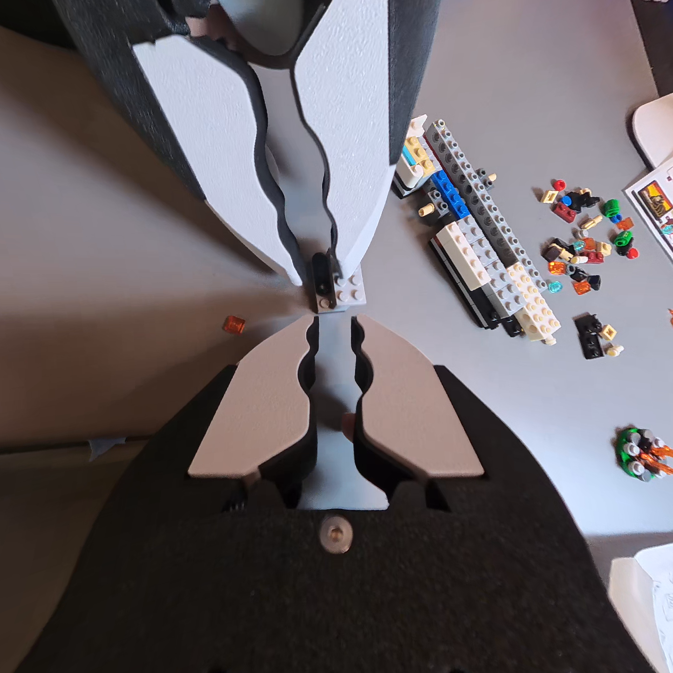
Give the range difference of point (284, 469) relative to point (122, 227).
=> Around -0.075 m
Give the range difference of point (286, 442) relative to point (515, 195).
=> Around -0.133 m
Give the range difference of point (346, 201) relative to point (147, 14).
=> Around 0.035 m
